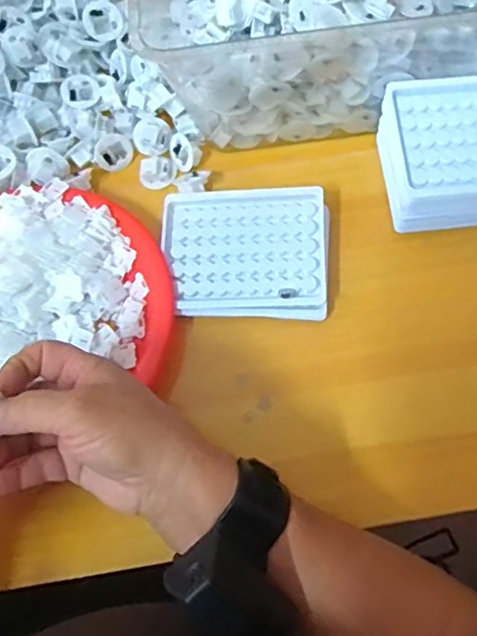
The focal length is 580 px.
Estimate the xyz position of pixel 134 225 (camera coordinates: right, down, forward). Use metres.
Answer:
(-0.082, -0.076, 0.476)

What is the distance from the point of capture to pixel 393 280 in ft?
1.488

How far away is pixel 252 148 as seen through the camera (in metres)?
0.504

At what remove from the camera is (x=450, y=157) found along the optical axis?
15.86 inches

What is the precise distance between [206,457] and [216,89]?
0.915 feet

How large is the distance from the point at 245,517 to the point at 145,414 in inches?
3.03

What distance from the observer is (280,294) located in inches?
17.34

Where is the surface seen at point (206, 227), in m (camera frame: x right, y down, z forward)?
(-0.024, -0.074, 0.467)

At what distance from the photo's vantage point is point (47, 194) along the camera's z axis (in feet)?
1.599

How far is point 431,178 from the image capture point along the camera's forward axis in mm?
399

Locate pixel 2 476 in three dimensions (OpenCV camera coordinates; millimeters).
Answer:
(-127, 85, 347)

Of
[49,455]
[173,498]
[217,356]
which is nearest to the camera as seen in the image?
[173,498]

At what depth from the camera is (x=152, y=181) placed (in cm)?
50.7

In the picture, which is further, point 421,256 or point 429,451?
point 421,256

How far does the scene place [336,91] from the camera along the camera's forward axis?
0.437 metres

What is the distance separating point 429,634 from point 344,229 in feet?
0.946

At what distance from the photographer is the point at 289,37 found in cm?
37.5

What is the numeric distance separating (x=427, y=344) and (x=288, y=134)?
0.213 meters

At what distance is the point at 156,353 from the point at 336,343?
5.31 inches

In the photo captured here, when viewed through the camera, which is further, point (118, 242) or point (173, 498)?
point (118, 242)

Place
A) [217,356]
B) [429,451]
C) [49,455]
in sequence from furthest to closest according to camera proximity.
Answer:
[217,356] > [429,451] > [49,455]

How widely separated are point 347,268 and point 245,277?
84 millimetres

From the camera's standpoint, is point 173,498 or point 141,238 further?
point 141,238
